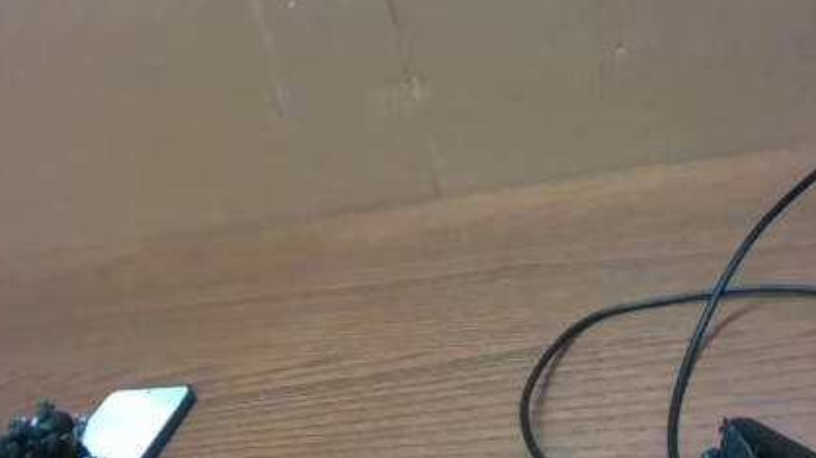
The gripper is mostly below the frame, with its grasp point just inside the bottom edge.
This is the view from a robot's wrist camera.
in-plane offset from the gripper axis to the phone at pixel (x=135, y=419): left by 7.5 inches, down by 9.3 inches
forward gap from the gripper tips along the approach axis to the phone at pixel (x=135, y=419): 10.3 inches
